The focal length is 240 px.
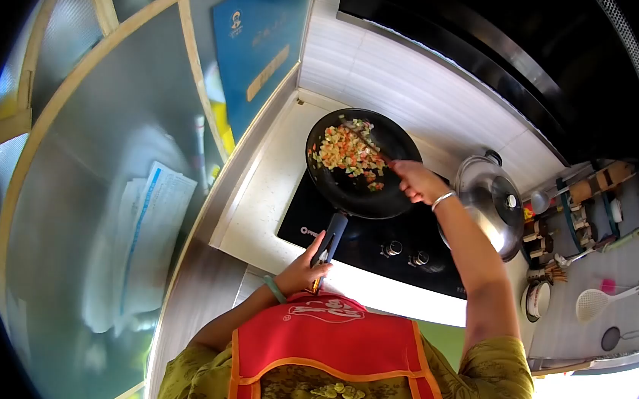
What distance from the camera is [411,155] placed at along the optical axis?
2.004 feet

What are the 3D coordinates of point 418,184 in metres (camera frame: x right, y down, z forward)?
(0.185, -0.029, 0.412)

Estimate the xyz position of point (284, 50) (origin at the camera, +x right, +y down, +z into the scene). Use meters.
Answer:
(-0.098, -0.383, 0.513)

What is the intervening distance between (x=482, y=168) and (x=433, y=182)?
38.2cm

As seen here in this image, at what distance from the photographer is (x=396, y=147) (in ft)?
2.107

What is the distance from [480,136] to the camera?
0.675 metres

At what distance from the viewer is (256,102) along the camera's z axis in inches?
20.24

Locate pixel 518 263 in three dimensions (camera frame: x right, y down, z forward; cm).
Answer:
(89.4, 30.0, 74.5)

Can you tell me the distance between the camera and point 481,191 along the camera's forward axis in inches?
21.31

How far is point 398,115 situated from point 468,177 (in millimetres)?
330

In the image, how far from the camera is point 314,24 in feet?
1.758

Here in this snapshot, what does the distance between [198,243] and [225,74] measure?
0.364 metres

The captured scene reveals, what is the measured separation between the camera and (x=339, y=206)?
1.759 ft

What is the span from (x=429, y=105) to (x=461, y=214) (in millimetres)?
465

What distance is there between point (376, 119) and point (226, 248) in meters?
0.583

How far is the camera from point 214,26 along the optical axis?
0.762 feet

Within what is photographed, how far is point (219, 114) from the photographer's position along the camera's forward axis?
381 mm
